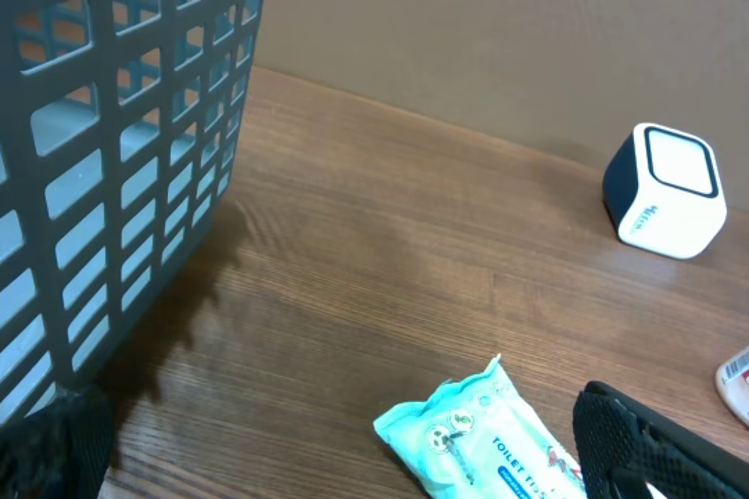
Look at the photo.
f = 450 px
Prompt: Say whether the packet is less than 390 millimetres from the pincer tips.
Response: yes

